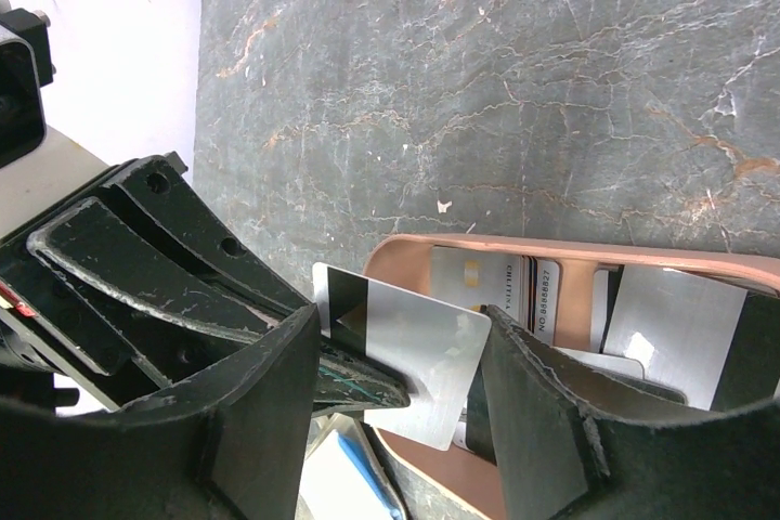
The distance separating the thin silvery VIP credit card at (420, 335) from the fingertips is 1.2 centimetres.
